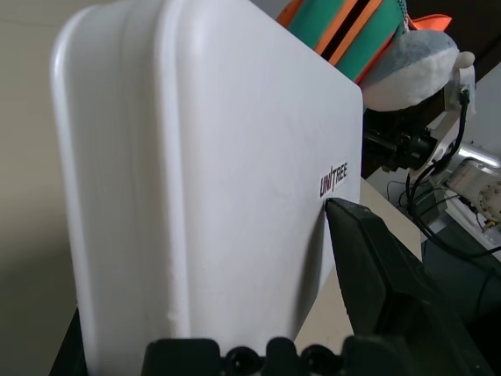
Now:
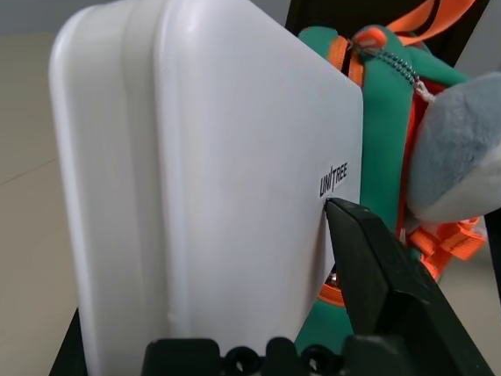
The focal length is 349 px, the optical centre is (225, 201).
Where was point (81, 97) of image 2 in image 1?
moved
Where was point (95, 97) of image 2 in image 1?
moved
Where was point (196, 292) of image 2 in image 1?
moved
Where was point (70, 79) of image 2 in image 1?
moved
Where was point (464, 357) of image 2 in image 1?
on the gripper
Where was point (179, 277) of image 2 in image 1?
moved
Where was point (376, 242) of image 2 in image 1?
on the gripper
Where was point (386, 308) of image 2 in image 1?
on the gripper
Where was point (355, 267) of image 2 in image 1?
on the gripper
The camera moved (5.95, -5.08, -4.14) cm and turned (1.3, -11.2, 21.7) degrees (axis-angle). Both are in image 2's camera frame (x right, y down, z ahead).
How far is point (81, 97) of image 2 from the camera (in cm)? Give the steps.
Same point in image 1: it moved, so can't triangulate
Estimated depth ≈ 6.9 cm
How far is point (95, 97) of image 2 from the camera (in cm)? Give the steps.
Same point in image 1: it moved, so can't triangulate
Estimated depth ≈ 6.8 cm
